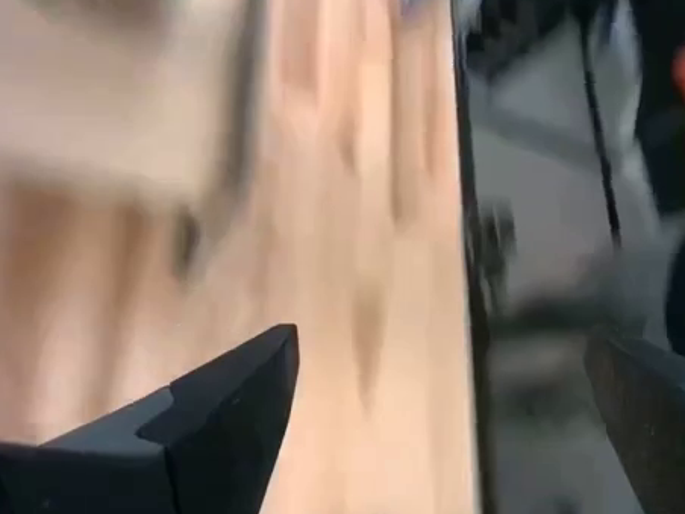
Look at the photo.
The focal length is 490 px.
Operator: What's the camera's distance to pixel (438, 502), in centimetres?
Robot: 44.2 centimetres.
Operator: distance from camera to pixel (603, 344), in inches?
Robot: 3.7 inches.
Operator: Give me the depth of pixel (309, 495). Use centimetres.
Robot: 39.9 centimetres.
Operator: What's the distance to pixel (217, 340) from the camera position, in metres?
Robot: 0.408 metres.
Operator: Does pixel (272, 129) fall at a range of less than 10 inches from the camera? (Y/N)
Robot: N.
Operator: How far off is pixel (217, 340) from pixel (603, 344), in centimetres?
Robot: 35.3 centimetres.
